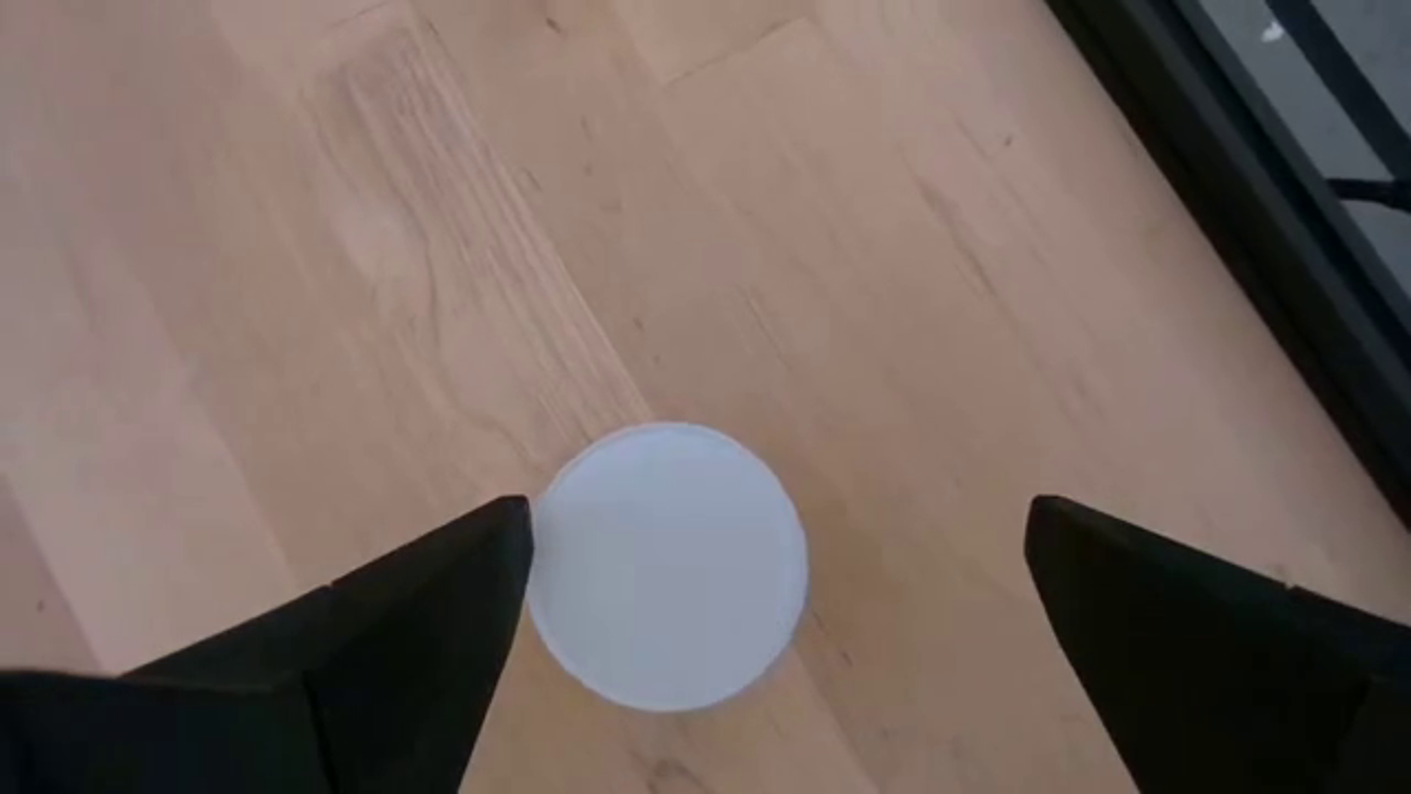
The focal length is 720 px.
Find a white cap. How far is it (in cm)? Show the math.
Position in the image: (669, 565)
Edges: (668, 422), (668, 711)
Size in the image = 711 - 422 = 289 px
Actual size ≈ 4.4 cm
Distance from the camera = focal length · actual size / size in the image = 720 · 4.4 / 289 = 11.0 cm
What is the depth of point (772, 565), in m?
0.111
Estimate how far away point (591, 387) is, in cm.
17.9
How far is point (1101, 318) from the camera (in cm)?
19.1
